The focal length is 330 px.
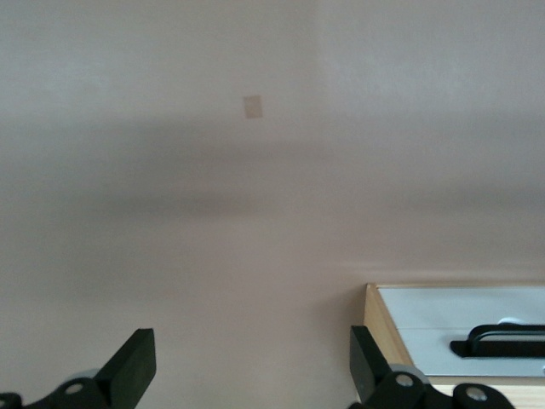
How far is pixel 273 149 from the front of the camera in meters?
0.477

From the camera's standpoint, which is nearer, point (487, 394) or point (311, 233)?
point (487, 394)

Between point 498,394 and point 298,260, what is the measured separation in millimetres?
442

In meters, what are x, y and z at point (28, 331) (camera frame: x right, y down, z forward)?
(-0.446, 0.223, 0.591)

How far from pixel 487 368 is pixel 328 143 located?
0.334 meters

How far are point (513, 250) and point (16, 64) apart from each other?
0.783m

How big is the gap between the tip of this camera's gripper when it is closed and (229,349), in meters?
0.478

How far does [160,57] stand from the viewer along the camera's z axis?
440 millimetres

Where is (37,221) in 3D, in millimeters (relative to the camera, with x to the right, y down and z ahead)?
(-379, 22, 522)

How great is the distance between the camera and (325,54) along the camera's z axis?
1.430 feet

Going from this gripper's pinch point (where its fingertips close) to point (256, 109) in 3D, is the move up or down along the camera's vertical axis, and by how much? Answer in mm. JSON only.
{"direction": "up", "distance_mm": 200}

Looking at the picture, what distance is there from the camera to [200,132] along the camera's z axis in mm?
472

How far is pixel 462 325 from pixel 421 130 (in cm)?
27.1

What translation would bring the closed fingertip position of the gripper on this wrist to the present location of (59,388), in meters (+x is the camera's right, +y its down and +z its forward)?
(-0.059, -0.005, -0.060)

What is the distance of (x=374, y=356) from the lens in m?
0.120

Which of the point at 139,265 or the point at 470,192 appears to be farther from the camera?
the point at 139,265

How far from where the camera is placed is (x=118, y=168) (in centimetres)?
49.1

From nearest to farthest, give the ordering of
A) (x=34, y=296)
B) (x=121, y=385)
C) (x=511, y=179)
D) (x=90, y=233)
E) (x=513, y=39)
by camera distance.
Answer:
(x=121, y=385) < (x=513, y=39) < (x=511, y=179) < (x=90, y=233) < (x=34, y=296)

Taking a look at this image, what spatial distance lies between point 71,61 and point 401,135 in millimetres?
468

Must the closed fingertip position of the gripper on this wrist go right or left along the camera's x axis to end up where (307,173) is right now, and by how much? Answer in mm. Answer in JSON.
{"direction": "right", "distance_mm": 59}

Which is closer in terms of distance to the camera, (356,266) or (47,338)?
(356,266)

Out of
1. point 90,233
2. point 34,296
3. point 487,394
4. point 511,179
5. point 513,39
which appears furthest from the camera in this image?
point 34,296

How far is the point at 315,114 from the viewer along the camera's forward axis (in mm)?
461

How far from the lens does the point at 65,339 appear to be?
595mm

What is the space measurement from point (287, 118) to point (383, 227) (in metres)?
0.223

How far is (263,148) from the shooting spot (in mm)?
477

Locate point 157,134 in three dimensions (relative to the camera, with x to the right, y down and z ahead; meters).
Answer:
(-0.169, -0.107, 0.474)
